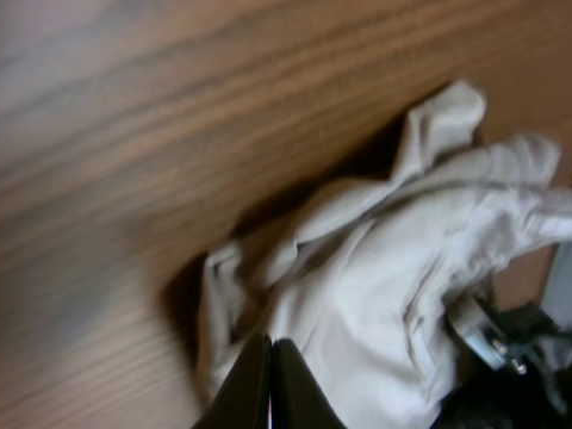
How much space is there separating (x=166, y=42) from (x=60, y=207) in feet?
0.233

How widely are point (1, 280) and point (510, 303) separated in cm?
51.8

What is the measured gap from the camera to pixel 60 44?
0.393ft

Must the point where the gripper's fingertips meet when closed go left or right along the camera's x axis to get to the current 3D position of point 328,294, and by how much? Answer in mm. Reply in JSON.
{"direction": "right", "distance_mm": 24}

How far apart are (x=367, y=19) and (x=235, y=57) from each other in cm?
8.1

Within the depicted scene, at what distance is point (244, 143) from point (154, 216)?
0.051 meters

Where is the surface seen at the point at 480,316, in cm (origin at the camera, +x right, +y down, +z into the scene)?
(12.8, 6.7, 25.8)

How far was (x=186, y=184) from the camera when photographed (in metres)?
0.162

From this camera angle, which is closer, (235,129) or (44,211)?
(44,211)

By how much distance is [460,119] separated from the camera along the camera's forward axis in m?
0.255

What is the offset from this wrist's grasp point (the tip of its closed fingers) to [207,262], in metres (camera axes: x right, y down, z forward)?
(-0.032, -0.012, 0.084)

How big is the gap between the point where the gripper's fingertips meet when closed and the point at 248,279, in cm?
9.7

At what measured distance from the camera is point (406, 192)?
8.54 inches

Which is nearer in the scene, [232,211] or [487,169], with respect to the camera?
[232,211]

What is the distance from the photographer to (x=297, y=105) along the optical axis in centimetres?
18.6

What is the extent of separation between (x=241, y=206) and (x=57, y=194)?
7.8 cm

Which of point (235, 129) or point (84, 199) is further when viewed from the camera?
point (235, 129)

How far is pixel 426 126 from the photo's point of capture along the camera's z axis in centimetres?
24.1

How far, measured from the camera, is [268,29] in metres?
0.164

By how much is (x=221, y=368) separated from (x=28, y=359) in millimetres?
77

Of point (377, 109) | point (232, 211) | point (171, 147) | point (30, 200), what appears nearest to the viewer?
point (30, 200)

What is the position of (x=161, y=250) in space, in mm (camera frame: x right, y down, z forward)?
(-53, 16, 164)

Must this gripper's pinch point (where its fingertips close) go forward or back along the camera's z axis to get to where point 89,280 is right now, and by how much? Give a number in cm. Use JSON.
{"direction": "forward", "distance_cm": 5.3}

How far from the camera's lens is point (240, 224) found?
0.610ft

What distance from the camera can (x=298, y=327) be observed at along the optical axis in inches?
7.09

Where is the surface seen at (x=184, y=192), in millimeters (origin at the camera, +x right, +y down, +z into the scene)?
(-43, -9, 162)

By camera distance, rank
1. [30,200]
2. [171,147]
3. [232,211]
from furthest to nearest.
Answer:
1. [232,211]
2. [171,147]
3. [30,200]
